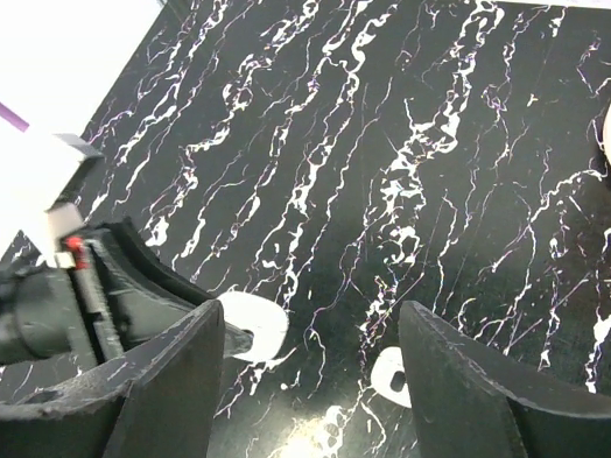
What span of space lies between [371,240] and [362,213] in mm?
34

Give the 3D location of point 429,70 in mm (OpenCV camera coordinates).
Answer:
(146, -186, 541)

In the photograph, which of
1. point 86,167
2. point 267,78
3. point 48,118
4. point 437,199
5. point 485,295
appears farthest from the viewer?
point 48,118

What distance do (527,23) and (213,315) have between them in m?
0.55

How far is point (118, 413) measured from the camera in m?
0.07

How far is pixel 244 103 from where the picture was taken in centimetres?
61.8

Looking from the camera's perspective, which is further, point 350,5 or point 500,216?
point 350,5

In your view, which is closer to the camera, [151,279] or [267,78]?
[151,279]

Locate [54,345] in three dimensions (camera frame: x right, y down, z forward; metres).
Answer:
(-0.157, 0.073, 0.283)

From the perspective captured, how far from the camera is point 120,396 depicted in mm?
75

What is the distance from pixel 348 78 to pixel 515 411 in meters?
0.56

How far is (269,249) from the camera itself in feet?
1.68

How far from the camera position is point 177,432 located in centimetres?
9.9

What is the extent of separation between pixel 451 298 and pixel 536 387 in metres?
0.36

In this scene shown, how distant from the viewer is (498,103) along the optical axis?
0.49 m

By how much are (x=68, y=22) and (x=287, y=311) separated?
55.5 centimetres

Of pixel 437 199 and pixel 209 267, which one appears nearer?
pixel 437 199

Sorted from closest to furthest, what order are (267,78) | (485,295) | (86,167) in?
(86,167) < (485,295) < (267,78)

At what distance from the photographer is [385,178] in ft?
1.64

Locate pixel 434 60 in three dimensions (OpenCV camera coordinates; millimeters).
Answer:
(152, -200, 545)

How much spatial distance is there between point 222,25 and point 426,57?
325 mm

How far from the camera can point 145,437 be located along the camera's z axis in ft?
0.27

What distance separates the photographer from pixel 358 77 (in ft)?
1.88
